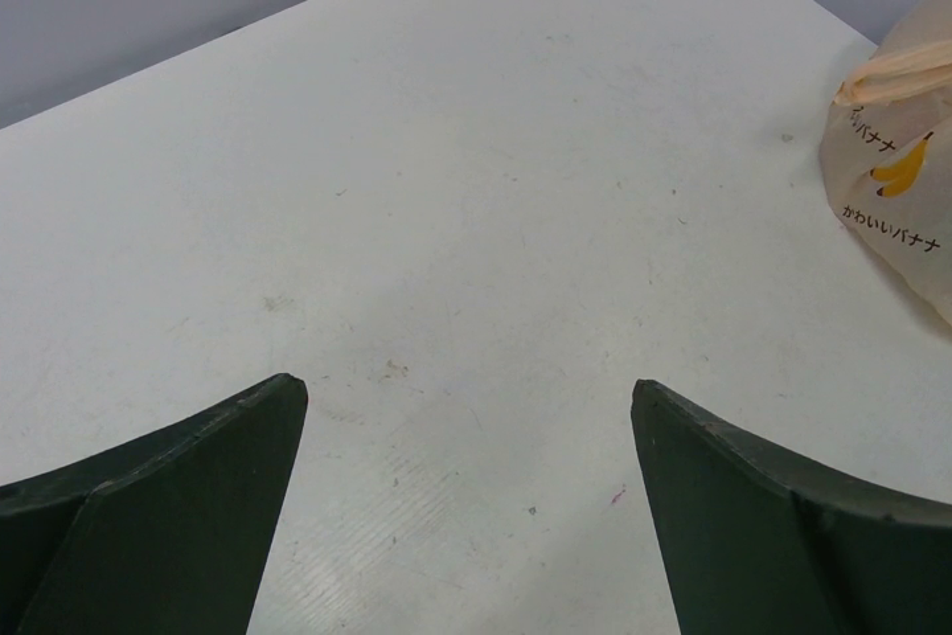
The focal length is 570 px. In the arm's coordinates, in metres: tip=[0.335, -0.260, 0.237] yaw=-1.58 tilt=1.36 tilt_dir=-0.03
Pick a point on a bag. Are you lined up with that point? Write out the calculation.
Bag: at (934, 151)
Spot straight below the gripper: (443, 518)
Offset right in the picture ≈ 0.333 m
Offset up in the picture ≈ 0.240 m
Picture right, in the arm's axes = (cos(yaw), sin(yaw)) = (cos(-1.58), sin(-1.58)) = (-0.009, -1.000)
Picture up, in the arm's axes = (-sin(yaw), cos(yaw)) = (1.000, -0.009)
Move = offset right × picture right + offset up × picture up = 0.333 × (-0.009, -1.000) + 0.240 × (1.000, -0.009) = (0.237, -0.335) m
New position = tip + move = (0.335, -0.260) + (0.237, -0.335) = (0.572, -0.595) m
Length of the move = √(0.237² + (-0.335)²) = 0.410 m
Lined up (within 0.02 m)? 0.410 ≥ 0.02, so no
